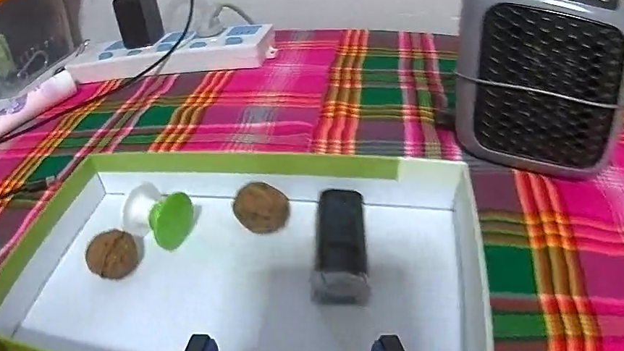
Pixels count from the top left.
**Question:** What would you say the width of the black cylinder is, in mm?
**Answer:** Approx. 24 mm.

**Question:** Measure the power strip at column 184, row 53 to the green-and-white spool at column 160, row 213, straight line. (in mm)
**Answer:** Approx. 271 mm.

**Question:** Which object lies further away from the lens, the power strip or the green-rimmed white box?
**Answer:** The power strip.

**Question:** Camera distance of the grey heater, in mm?
**Answer:** Approx. 218 mm.

